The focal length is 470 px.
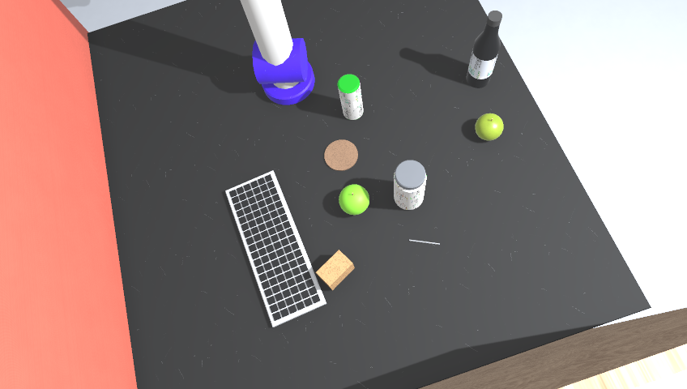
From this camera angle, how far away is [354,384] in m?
1.00

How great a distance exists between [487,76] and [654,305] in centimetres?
133.4

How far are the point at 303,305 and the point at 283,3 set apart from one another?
87.9 cm

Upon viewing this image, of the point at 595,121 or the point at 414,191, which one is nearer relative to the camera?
the point at 414,191

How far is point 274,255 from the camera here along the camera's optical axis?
1.10m

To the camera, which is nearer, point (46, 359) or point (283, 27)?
point (46, 359)

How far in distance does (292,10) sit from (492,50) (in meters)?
0.60

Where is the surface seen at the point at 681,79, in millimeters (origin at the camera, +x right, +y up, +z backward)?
(1574, 537, -2193)

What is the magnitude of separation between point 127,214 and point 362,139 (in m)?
0.63

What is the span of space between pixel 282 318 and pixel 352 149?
0.44 meters

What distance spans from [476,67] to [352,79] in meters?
0.31

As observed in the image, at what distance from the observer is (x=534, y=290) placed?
1.03 m

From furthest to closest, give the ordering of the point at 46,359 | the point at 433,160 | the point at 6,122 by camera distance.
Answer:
the point at 433,160
the point at 6,122
the point at 46,359

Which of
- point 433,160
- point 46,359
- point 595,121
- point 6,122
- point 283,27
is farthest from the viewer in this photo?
point 595,121

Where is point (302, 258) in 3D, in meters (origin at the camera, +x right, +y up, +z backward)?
(-0.095, -0.147, -1.089)

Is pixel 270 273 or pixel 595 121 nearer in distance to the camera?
pixel 270 273

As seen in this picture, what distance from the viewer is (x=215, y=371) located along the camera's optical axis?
1038mm

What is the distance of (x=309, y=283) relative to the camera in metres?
1.07

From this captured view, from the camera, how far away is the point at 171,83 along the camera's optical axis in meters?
1.32

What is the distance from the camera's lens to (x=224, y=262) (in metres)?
1.12

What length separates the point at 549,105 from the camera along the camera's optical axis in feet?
7.27

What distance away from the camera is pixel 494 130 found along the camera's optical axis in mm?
1111

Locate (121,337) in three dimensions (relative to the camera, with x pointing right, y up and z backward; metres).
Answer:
(-0.494, -0.319, -1.051)
